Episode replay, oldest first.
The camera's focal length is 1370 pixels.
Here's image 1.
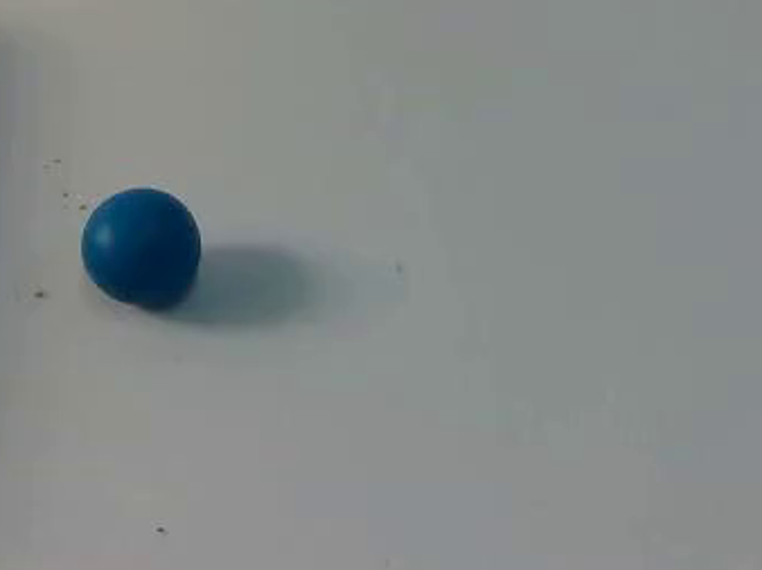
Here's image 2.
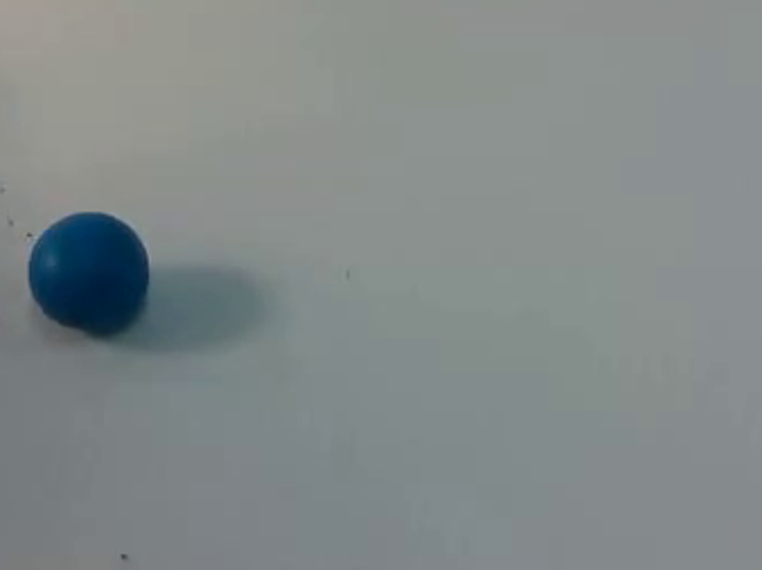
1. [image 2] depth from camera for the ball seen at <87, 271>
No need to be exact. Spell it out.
Forty-six centimetres
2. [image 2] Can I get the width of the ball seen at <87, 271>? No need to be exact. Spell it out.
Four centimetres
